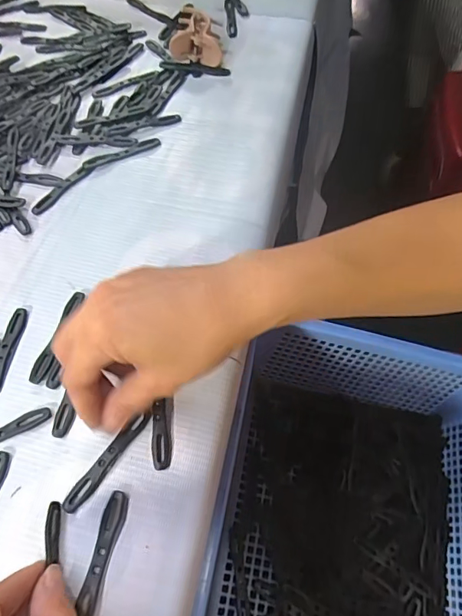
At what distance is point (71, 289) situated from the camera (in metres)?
0.33

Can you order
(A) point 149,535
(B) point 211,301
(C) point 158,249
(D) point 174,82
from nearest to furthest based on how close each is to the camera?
(B) point 211,301 < (A) point 149,535 < (C) point 158,249 < (D) point 174,82

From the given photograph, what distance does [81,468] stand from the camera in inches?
10.59

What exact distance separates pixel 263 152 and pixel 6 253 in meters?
0.22

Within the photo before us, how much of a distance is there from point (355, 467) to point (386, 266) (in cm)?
24.3

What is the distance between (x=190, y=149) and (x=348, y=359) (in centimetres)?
22.8

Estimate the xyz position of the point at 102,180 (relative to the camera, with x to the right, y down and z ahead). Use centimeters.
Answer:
(-10.8, -10.7, 38.1)

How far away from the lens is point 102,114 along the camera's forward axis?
16.36 inches

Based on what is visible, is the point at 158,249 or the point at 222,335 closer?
the point at 222,335

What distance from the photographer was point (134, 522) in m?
0.25

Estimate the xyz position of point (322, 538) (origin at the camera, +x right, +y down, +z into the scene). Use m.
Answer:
(0.077, 0.195, 0.390)

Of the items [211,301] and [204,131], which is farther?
[204,131]

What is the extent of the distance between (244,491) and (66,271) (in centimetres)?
23.9

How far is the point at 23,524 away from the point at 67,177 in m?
0.26

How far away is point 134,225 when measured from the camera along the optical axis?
0.36 m

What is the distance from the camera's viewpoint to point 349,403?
441mm

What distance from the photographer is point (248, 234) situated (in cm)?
35.0

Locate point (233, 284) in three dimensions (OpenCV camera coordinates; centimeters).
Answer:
(0.1, -1.2, 22.9)

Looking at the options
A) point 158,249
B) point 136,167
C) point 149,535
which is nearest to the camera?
point 149,535

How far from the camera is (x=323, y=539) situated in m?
0.39

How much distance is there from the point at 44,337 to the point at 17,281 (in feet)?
0.19

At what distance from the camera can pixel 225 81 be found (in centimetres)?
44.0

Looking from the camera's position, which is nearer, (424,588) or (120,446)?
(120,446)
